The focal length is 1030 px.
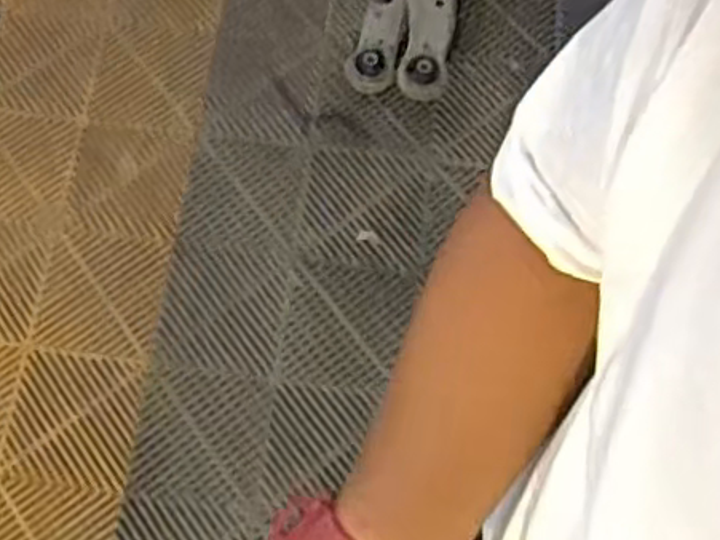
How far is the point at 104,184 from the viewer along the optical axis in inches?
67.25

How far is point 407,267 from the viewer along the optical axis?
1667mm

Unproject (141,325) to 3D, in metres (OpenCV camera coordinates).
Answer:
(-0.350, 0.087, 1.636)

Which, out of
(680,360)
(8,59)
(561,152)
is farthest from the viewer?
(8,59)

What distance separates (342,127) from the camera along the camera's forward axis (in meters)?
1.74

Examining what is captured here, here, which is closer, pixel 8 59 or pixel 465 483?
pixel 465 483

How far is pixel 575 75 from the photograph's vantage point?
436 mm

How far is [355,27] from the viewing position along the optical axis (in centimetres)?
181.7

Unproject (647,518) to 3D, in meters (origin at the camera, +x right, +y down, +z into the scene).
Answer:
(0.094, 0.081, 0.363)

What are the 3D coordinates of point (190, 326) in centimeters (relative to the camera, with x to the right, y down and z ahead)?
(-27.0, 8.9, 163.9)

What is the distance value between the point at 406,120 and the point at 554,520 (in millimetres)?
1335

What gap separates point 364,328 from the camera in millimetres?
1638

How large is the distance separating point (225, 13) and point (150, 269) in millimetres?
488

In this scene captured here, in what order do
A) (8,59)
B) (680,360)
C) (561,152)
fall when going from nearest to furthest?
(680,360)
(561,152)
(8,59)

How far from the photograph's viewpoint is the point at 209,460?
5.135 ft

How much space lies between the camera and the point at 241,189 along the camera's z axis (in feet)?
5.60

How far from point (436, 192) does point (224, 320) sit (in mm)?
411

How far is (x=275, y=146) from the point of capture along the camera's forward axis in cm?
173.7

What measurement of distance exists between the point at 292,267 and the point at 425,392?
47.30 inches

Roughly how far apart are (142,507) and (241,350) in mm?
273

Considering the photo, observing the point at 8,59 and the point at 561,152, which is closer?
the point at 561,152

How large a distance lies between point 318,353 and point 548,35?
2.374 feet
